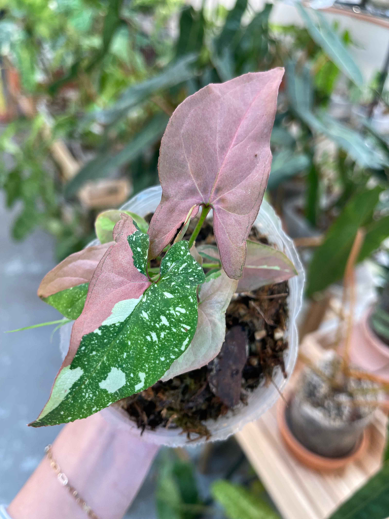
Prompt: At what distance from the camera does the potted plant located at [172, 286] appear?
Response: about 8.3 inches

